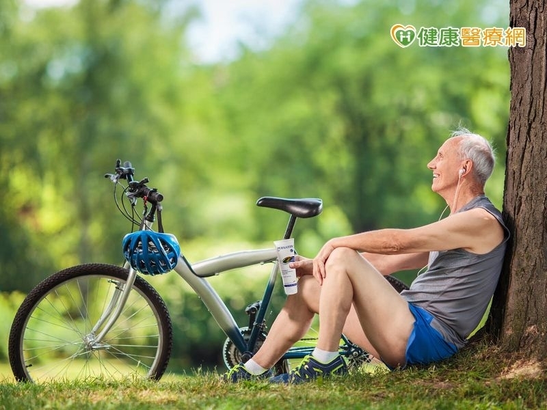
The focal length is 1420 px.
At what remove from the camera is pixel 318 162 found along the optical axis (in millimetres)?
32062

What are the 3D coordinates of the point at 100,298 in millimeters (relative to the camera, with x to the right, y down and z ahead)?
(-2919, 1583, 23828)

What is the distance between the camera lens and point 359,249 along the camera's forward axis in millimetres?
6570

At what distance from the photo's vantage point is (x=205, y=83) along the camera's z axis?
116ft

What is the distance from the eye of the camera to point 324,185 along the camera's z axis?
105 feet

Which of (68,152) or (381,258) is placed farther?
(68,152)

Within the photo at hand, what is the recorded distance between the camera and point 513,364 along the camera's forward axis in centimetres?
668

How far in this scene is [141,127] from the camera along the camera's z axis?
2875cm

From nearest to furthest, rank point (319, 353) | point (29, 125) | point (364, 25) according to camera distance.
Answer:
point (319, 353) → point (29, 125) → point (364, 25)

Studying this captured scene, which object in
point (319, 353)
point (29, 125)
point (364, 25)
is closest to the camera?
point (319, 353)

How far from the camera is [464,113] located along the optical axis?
100 feet

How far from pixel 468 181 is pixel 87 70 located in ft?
73.6

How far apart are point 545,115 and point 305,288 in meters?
1.45

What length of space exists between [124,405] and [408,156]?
25.6 m

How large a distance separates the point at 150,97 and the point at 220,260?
23.2 metres

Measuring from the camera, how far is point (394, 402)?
6113 millimetres

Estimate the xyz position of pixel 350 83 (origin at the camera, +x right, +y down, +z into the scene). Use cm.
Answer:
(173, -274, 3177)

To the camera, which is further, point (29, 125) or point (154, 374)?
point (29, 125)

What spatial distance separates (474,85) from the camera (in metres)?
31.2

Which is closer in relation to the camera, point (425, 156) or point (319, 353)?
point (319, 353)

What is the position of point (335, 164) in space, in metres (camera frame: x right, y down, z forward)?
(1.41, -0.93, 32.19)

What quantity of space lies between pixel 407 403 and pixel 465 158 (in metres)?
1.43

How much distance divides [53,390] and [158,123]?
76.6 ft
